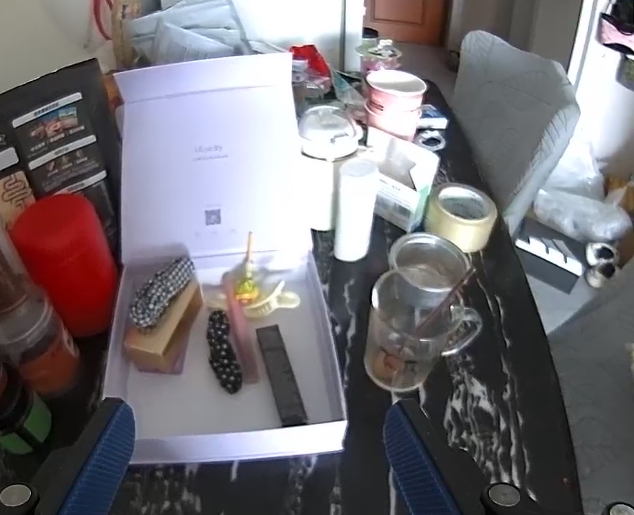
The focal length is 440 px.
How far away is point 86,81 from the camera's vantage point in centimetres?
42.8

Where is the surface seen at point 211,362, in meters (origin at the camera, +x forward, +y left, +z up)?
(0.445, 0.109, -0.110)

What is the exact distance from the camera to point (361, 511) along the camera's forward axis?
35.9 cm

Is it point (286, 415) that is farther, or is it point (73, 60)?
point (73, 60)

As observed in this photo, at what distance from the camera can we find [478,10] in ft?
9.633

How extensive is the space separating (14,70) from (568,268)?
5.736 feet

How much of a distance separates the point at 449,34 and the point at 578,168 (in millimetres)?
2191

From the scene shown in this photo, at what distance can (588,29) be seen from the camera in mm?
1473

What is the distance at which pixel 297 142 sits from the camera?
1.772ft

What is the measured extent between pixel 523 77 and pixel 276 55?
0.525 metres

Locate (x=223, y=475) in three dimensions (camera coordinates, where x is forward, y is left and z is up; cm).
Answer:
(37.6, 8.4, -20.5)

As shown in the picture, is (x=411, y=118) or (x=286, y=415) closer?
(x=286, y=415)

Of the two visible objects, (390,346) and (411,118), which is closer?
(390,346)

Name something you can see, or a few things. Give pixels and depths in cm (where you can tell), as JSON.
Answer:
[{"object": "glass mug", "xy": [407, 342]}, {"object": "open white box", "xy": [315, 345], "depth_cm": 48.5}, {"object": "black stick", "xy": [292, 378], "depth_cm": 43.3}]

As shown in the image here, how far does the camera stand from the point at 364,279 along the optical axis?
0.567 m

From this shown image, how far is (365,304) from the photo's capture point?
538 mm

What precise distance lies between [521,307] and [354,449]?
0.300 m

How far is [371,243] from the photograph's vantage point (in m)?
0.617
